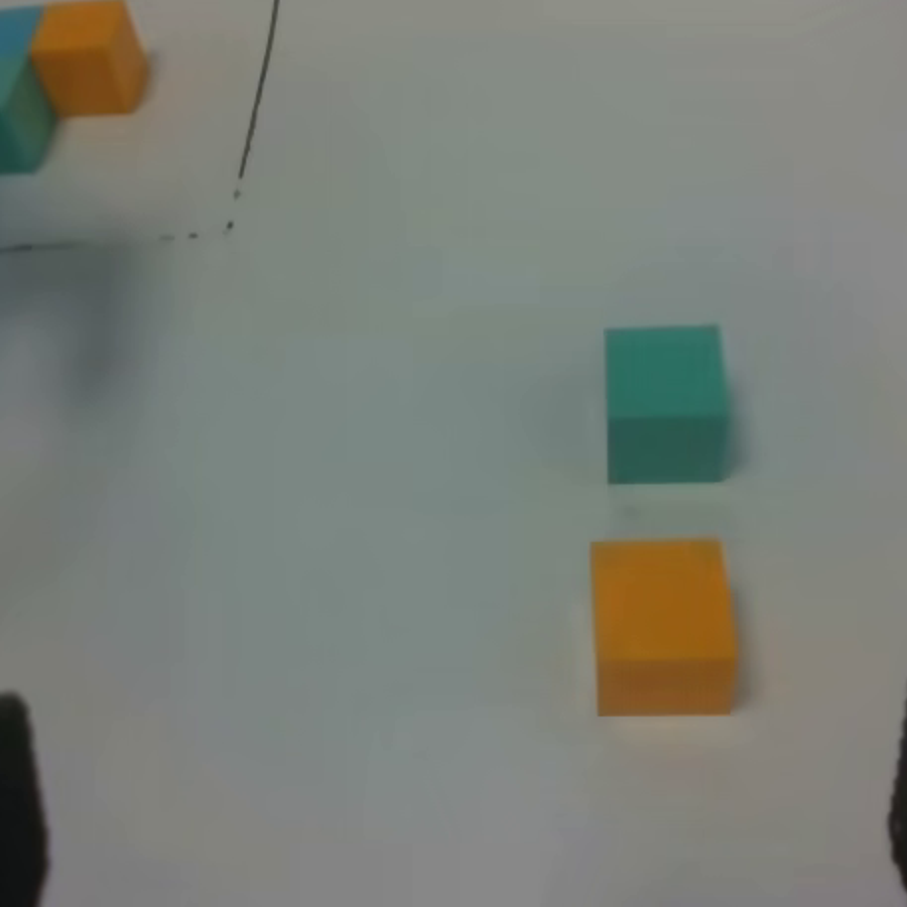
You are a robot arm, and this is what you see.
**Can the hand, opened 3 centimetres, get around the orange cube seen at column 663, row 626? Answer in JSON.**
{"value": false}

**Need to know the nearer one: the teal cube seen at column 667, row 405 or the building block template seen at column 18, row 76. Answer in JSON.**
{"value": "teal cube"}

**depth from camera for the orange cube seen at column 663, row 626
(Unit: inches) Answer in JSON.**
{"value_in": 13.7}

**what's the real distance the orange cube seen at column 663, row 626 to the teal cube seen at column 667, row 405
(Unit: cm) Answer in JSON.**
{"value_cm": 7.9}

